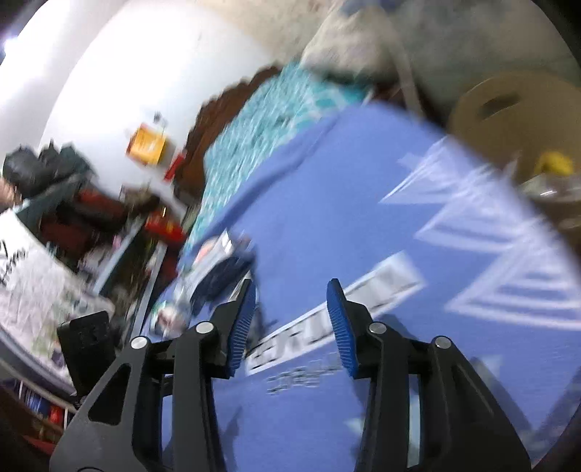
**In terms of distance from the camera, does the surface at [364, 328] exceed the surface at [313, 276]? True or false?**
false

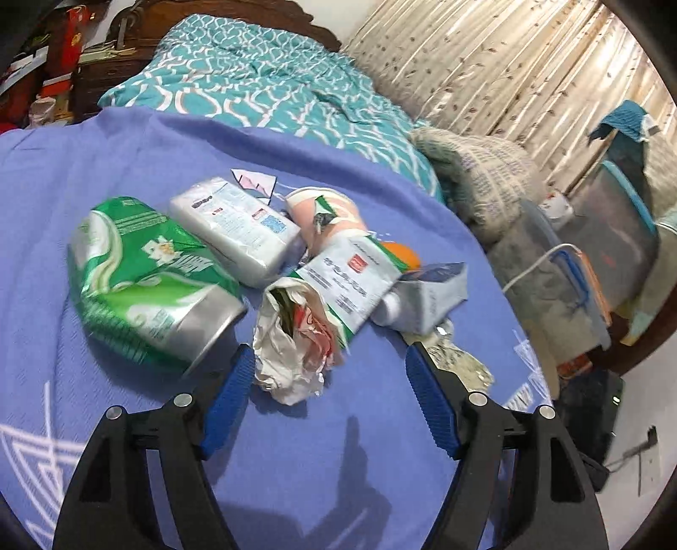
**In terms of distance from the camera, does the surface at [379, 103] exceed the surface at [388, 282]? True or false?**
true

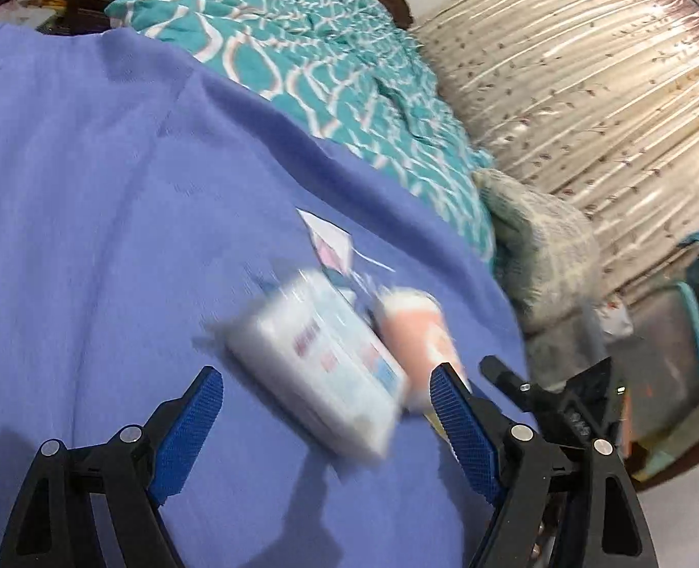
**In terms of distance from the camera, does the surface at [502, 224] exceed the surface at [370, 551]? True or false?**
true

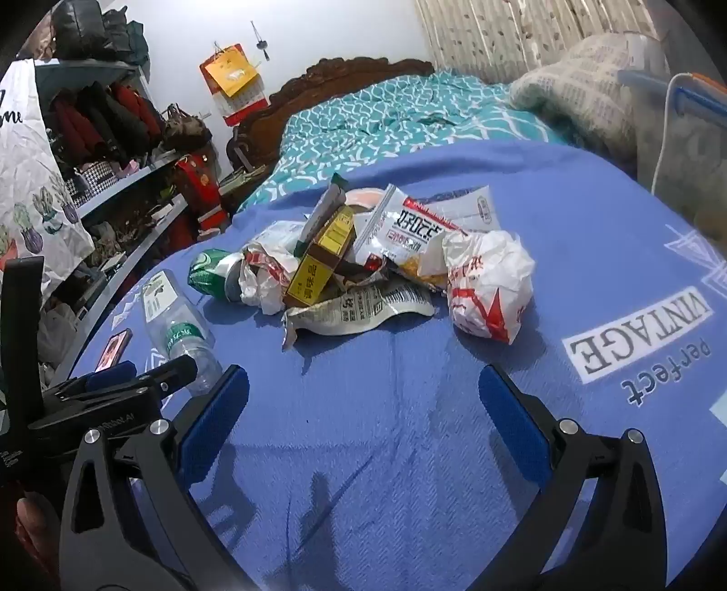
**In terms of distance from the camera, does the surface at [427, 493] exceed the surface at [243, 331]? True or false?**
false

